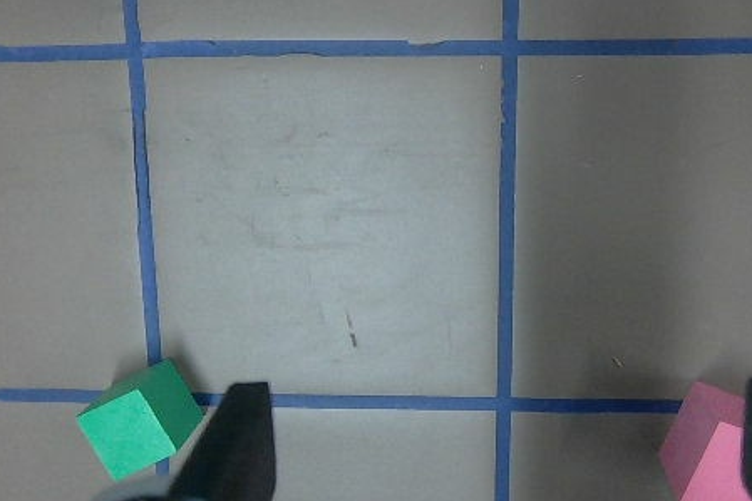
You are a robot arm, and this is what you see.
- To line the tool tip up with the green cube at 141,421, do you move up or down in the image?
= down
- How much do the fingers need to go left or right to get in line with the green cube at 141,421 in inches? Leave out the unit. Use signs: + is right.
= -8.4
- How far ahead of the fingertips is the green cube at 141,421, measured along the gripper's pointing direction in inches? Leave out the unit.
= 12.0
